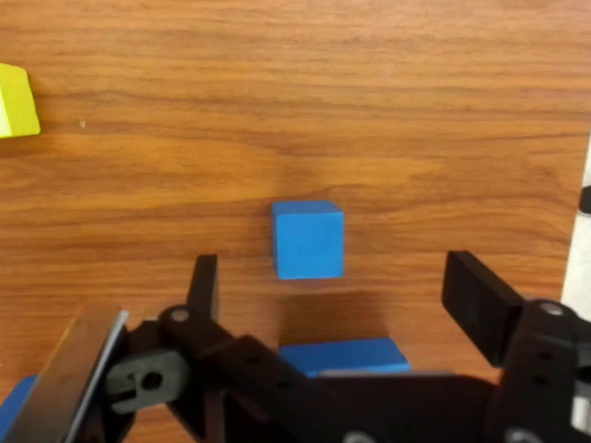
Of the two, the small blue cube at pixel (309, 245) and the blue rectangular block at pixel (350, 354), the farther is the blue rectangular block.
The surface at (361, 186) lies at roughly 0.227 m from the camera.
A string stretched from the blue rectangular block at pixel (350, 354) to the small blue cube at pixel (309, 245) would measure 0.071 m.
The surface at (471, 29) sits 0.212 m from the camera.
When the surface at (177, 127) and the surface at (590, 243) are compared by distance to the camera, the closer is the surface at (177, 127).
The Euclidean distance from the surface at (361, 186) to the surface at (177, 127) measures 0.094 m.
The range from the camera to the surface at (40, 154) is 0.207 m.
